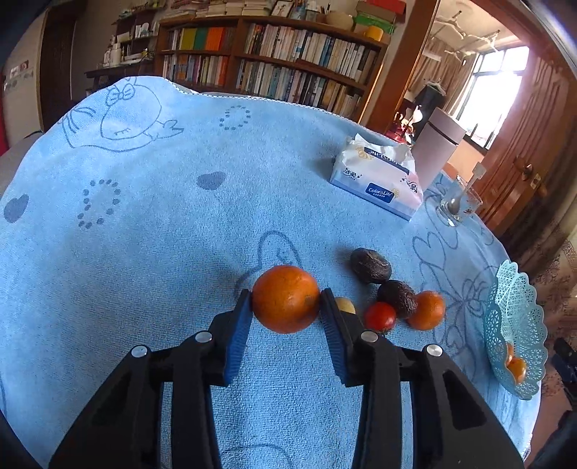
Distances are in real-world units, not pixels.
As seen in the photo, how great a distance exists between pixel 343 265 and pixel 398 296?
0.059m

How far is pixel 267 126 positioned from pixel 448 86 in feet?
16.419

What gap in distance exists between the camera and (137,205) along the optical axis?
0.571 feet

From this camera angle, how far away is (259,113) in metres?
0.335

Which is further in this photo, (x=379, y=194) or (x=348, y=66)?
(x=348, y=66)

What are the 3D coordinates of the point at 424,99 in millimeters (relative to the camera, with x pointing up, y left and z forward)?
(2657, -2652, 3021)

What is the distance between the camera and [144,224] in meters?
0.165

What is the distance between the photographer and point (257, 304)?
11.0 centimetres

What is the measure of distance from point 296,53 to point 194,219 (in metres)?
1.208

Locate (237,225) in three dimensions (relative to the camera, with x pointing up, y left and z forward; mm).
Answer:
(11, 43, 193)

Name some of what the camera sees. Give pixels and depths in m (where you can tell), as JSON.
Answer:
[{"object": "red tomato", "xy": [379, 316], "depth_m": 0.156}, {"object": "small yellow fruit", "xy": [345, 305]}, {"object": "pink tumbler", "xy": [437, 145], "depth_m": 0.262}, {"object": "bookshelf", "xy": [274, 68], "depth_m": 0.986}, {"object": "tissue pack", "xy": [376, 176], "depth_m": 0.251}, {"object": "spoon", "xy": [456, 205], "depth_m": 0.308}]

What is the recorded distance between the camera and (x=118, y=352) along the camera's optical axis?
3.95 inches

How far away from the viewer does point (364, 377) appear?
6.2cm

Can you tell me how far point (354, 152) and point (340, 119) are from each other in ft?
0.611

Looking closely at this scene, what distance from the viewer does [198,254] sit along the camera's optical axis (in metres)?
0.167

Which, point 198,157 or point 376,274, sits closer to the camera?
point 376,274

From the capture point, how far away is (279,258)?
7.32 inches

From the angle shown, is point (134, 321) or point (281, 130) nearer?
point (134, 321)
